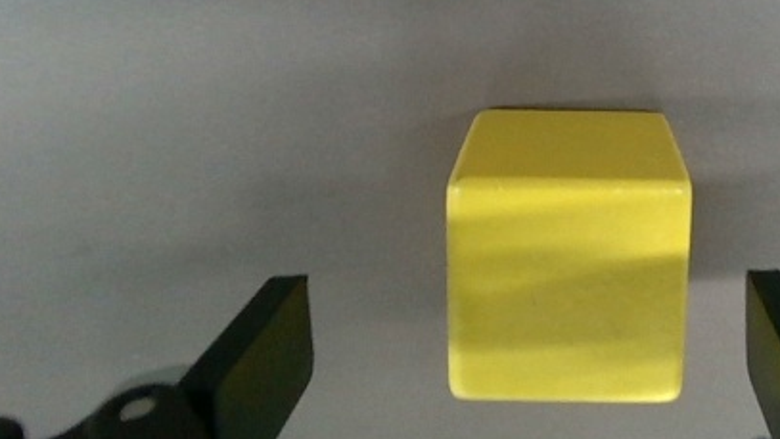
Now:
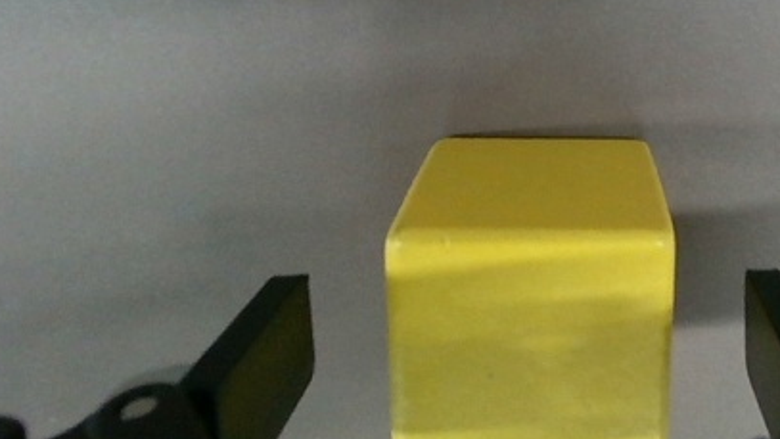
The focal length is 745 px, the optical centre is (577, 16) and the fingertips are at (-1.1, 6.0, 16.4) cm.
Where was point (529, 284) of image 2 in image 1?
[568, 225]
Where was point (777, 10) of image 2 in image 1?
out of view
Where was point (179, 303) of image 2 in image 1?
[247, 255]
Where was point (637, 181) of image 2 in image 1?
[657, 144]
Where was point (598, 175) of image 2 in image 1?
[624, 139]
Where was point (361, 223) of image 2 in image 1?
[411, 184]
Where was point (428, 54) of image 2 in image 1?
[471, 36]
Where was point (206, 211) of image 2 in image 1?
[272, 174]
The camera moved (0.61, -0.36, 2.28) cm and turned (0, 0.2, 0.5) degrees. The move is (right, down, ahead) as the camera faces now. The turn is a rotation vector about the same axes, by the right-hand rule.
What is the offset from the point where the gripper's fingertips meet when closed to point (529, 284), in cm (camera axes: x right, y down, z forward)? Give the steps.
Match in image 1: (568, 225)
Lens distortion: small
With the camera's turn undone = (568, 225) rotated by (0, -0.2, -0.5) degrees = (567, 225)
Parallax in y = 225 - 284 = -59 px
Pixels from centre = 225 - 16 = 209 px
Depth = (focal length * move down - pixels from centre * move ahead) / parallax = (745 * (-0.36) - 209 * 2.28) / (-59) = (-268.2 - 476.52) / (-59) = -744.72 / (-59) = 12.6 cm
Right of the camera = (x - centre x) * depth / focal length = (529 - 577) * 12.6 / 745 = -0.8 cm
Down from the camera = (y - centre y) * depth / focal length = (284 - 16) * 12.6 / 745 = 4.5 cm
Offset = (right, down, depth) - fingertips = (-0.8, 4.5, 12.6) - (-1.1, 6.0, 16.4) = (0.3, -1.5, -3.8) cm
Between the fingers? no
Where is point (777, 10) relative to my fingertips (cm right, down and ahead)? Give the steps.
Match in image 1: out of view, so can't triangulate
Estimated depth ≈ 16.3 cm
Right of the camera = (x - centre x) * depth / focal length = (777 - 577) * 16.3 / 745 = 4.4 cm
Down from the camera = (y - centre y) * depth / focal length = (10 - 16) * 16.3 / 745 = -0.1 cm
Offset = (right, down, depth) - fingertips = (4.4, -0.1, 16.3) - (-1.1, 6.0, 16.4) = (5.5, -6.1, -0.1) cm
Between the fingers? no
